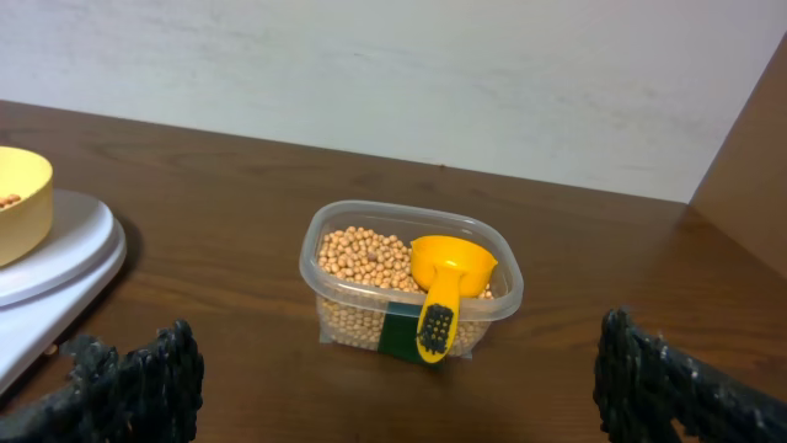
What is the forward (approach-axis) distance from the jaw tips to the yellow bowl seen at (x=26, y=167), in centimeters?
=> Roughly 21.6 centimeters ahead of the tips.
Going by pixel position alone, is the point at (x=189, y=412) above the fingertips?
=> No.
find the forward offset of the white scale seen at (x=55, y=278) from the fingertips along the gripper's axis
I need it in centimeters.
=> 15.1 centimeters or so.
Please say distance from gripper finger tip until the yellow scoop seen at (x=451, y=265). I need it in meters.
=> I'd put it at 0.206 meters.
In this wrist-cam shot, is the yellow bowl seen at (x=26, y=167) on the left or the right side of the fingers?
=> Easy: left.
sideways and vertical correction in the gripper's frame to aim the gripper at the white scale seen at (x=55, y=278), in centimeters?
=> The in-plane displacement from the gripper axis to the white scale seen at (x=55, y=278) amounts to 22.5 centimeters to the left and 7.5 centimeters down.
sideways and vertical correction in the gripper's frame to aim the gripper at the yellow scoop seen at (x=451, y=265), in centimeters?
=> Shift 4.5 centimeters to the right and 8.2 centimeters down.
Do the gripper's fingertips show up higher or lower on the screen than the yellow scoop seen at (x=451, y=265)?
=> The gripper's fingertips are lower in the picture.
